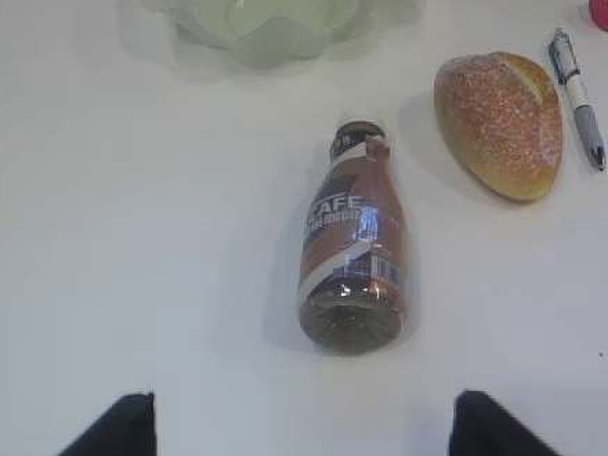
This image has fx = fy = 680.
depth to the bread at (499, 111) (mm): 401
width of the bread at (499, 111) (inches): 3
